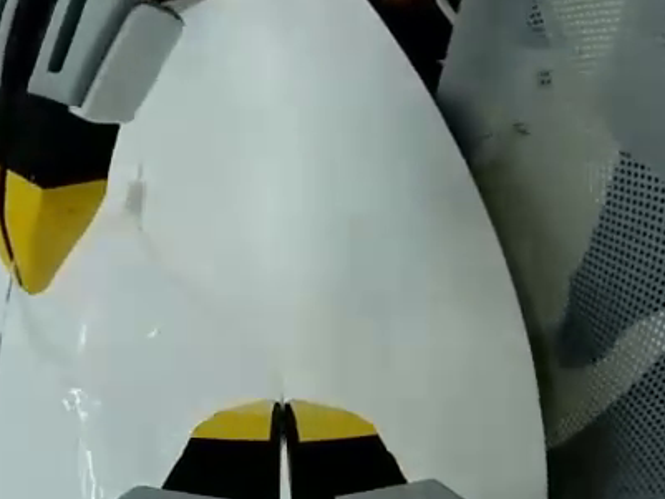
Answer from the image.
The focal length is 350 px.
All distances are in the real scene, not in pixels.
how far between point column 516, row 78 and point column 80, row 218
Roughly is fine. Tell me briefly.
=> 9 inches or so.
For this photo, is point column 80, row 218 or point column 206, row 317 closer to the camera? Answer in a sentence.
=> Point column 80, row 218 is nearer the lens.
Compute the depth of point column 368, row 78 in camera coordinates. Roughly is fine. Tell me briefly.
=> 11 inches.
